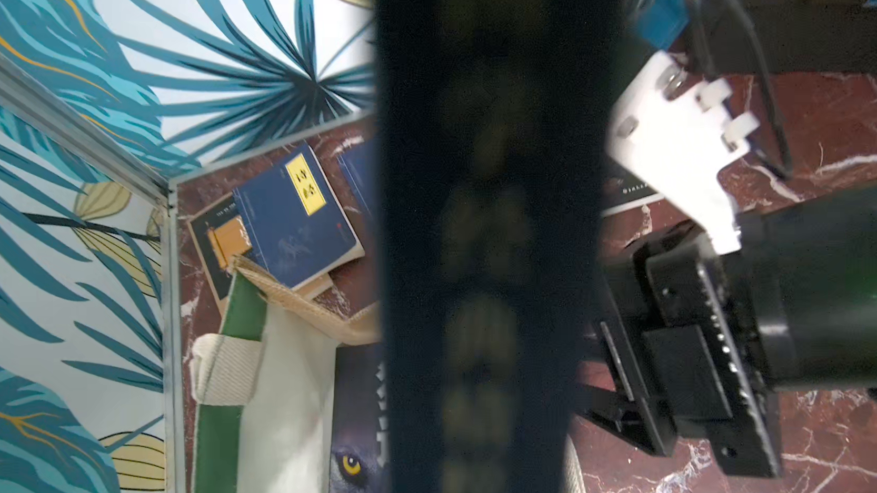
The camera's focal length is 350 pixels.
Question: If objects in the photo were listed from top to bottom, which of the dark portrait book seen at x=358, y=464 or the navy book seen at x=301, y=237 would come earlier?
Answer: the navy book

Question: For the navy book seen at x=301, y=237 to come early in a sideways sweep across the picture, which side should the sweep start on, right or left?
Answer: left

Question: In photo terms, if a rope tied to the navy book seen at x=301, y=237 is pulled rightwards, does the navy book seen at x=301, y=237 move away from the centre or toward the centre?
Answer: toward the centre

